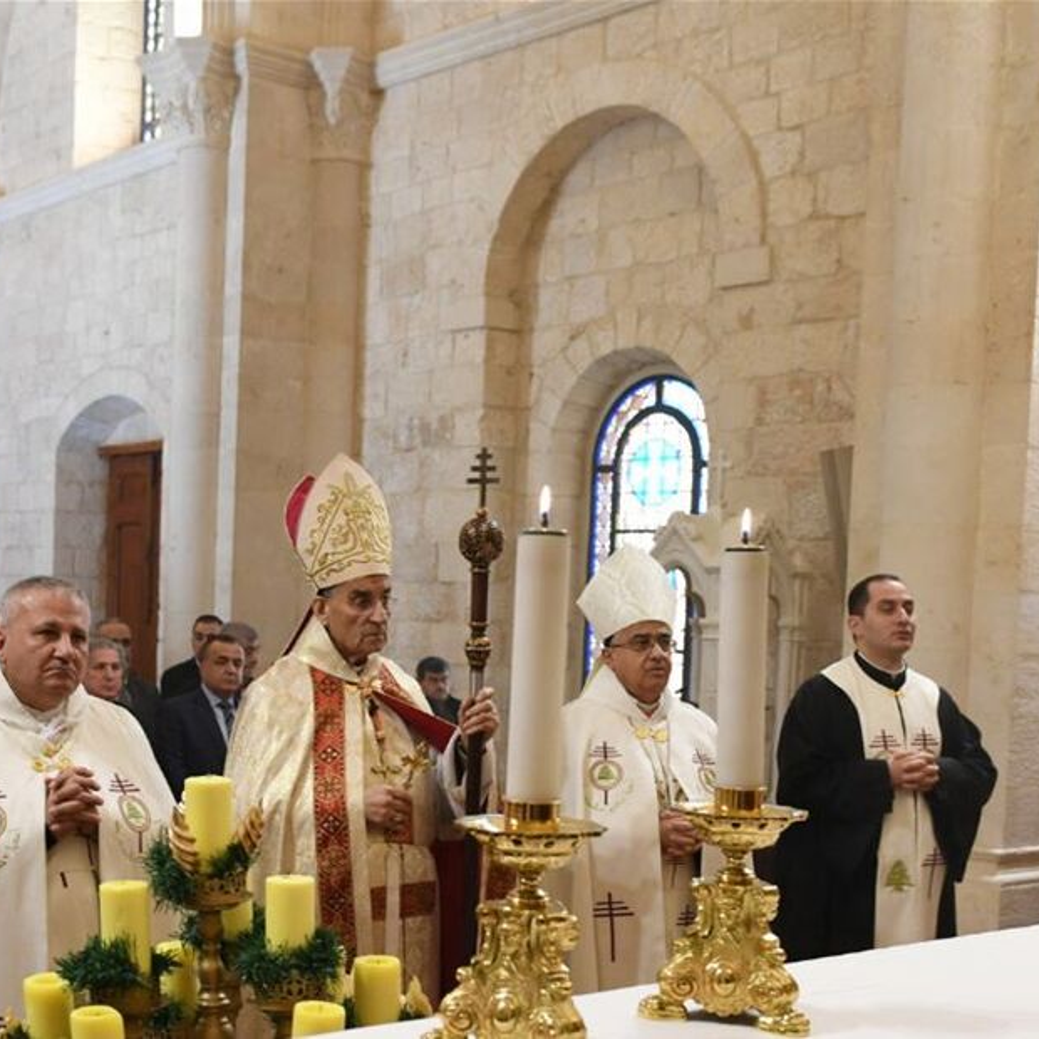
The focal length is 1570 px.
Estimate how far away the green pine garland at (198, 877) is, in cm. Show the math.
Opposite edges: (144, 858), (251, 866)
Actual size ≈ 14.6 cm
Size in the image = √((251 − 144)² + (866 − 858)²) = 107 px
Distance from the camera = focal length × actual size / size in the image = 1570 × 14.6 / 107 = 214.2 cm
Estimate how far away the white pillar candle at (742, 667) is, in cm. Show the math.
Opposite edges: (744, 510), (740, 790)
Actual size ≈ 29.2 cm
Size in the image = √((744 − 740)² + (790 − 510)²) = 280 px
Distance from the camera = focal length × actual size / size in the image = 1570 × 29.2 / 280 = 163.7 cm
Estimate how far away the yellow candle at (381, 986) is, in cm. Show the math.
Opposite edges: (378, 955), (378, 1025)
Actual size ≈ 9.6 cm
Size in the image = 1025 − 955 = 70 px
Distance from the camera = focal length × actual size / size in the image = 1570 × 9.6 / 70 = 215.3 cm
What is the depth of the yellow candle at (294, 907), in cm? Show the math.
Opposite edges: (291, 874), (291, 949)
Actual size ≈ 10.2 cm
Size in the image = 949 − 874 = 75 px
Distance from the camera = focal length × actual size / size in the image = 1570 × 10.2 / 75 = 213.5 cm
